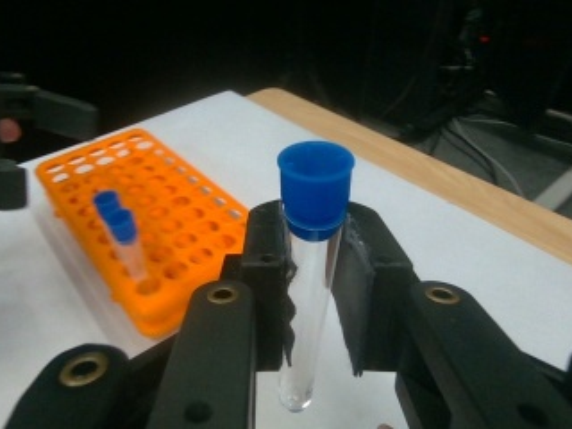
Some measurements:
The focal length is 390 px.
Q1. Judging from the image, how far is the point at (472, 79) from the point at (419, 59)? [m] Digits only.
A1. 0.560

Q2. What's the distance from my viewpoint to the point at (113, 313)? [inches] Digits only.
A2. 12.2

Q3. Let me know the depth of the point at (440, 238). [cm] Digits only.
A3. 38.0

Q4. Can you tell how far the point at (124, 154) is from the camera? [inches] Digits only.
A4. 16.2

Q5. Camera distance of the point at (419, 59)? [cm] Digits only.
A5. 141.0

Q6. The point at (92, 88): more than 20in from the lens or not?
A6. Yes

